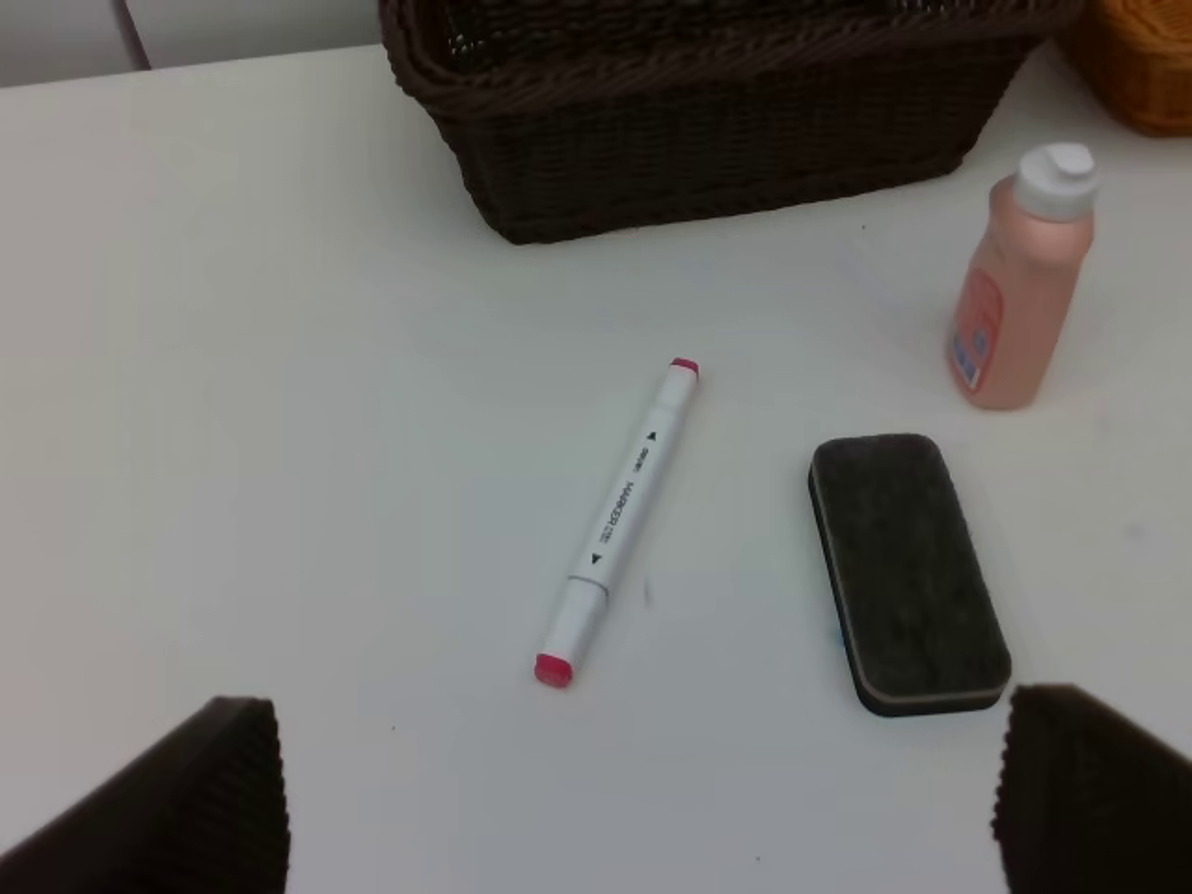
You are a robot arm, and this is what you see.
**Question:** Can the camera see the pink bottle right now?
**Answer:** yes

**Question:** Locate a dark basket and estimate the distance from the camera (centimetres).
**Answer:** (706, 101), 49 cm

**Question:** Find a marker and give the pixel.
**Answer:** (615, 520)

